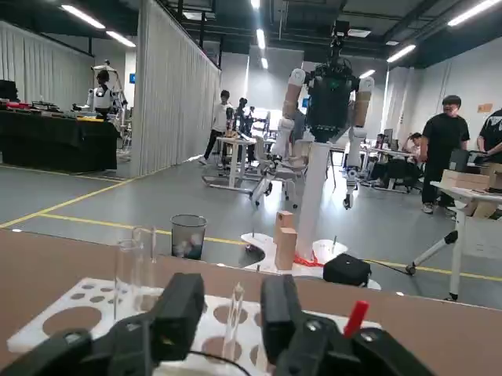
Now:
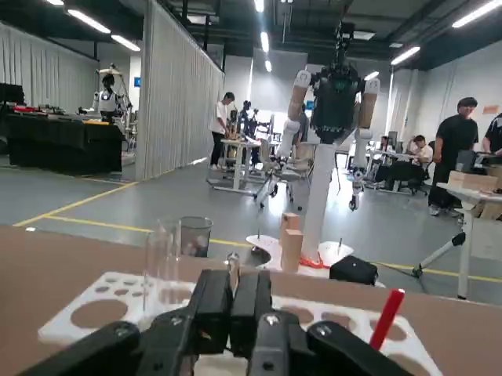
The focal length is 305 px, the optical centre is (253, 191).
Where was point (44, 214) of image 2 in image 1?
[35, 212]
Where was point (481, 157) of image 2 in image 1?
[473, 155]
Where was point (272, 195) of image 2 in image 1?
[266, 193]
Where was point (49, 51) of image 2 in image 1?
[43, 47]
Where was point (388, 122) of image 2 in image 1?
[384, 120]
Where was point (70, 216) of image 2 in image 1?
[62, 214]
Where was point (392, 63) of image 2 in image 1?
[388, 60]
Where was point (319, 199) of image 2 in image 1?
[313, 197]
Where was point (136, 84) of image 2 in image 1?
[131, 81]
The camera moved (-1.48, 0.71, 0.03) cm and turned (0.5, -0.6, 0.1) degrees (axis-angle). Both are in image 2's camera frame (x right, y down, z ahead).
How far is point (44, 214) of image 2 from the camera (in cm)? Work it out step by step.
Match in image 1: (35, 212)
Lens distortion: small
Corrected for the turn = (35, 212) rotated by (-0.5, 0.6, -0.1) degrees = (40, 215)
Parallax in x = 40 - 44 = -4 px, too small to triangulate
Estimated depth ≈ 273.5 cm
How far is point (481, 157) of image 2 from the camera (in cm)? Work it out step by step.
Match in image 1: (473, 155)
Lens distortion: small
Corrected for the turn = (473, 155) rotated by (-0.5, 0.6, -0.1) degrees = (478, 157)
Parallax in x = 478 - 481 = -3 px, too small to triangulate
Estimated depth ≈ 196.9 cm
